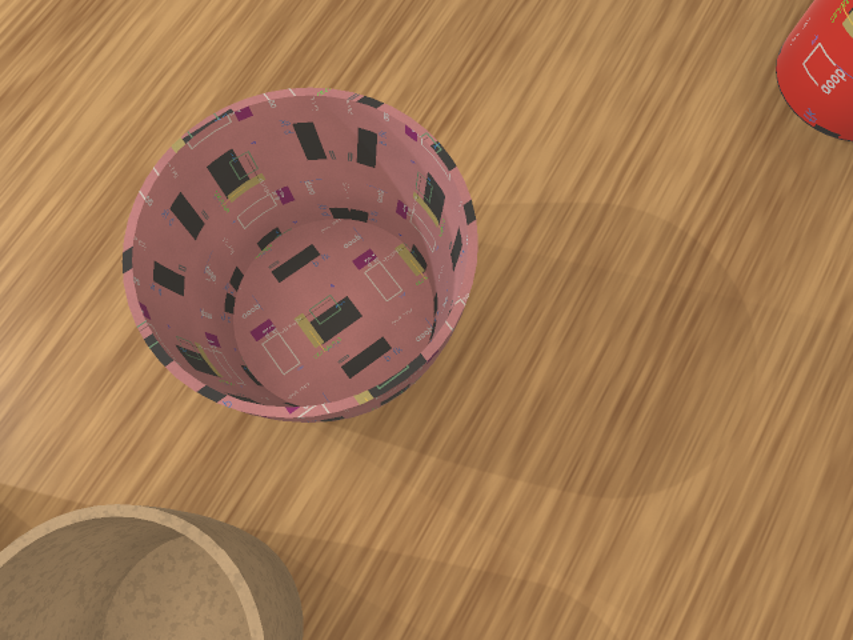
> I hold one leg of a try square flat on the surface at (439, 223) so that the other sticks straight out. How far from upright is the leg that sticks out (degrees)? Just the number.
81
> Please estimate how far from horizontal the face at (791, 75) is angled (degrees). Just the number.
90
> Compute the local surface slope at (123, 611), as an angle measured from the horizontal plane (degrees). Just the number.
0
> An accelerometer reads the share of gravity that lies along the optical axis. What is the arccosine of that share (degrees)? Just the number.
17
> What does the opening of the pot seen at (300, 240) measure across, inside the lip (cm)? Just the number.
11.7
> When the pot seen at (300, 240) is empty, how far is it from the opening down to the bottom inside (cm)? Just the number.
8.1
